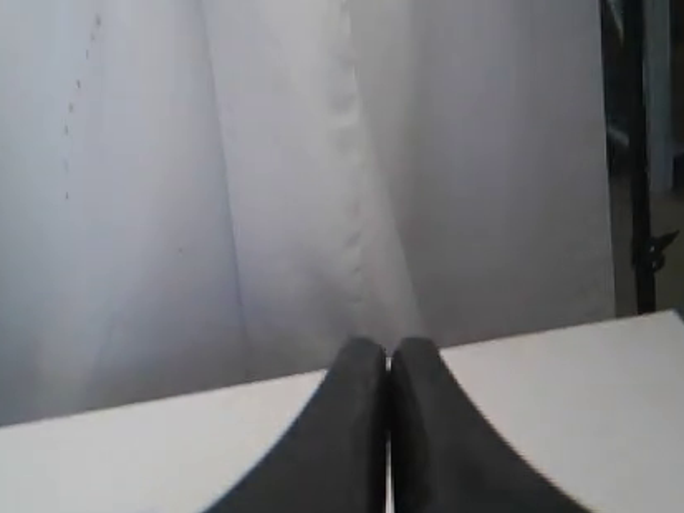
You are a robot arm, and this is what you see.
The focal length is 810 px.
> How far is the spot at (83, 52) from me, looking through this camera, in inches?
Approximately 31.5 inches.
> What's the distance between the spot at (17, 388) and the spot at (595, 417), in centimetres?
60.2 centimetres
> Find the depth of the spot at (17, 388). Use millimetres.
I'd say 891 millimetres.
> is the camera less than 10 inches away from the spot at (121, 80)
no
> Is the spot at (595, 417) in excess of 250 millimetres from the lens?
yes
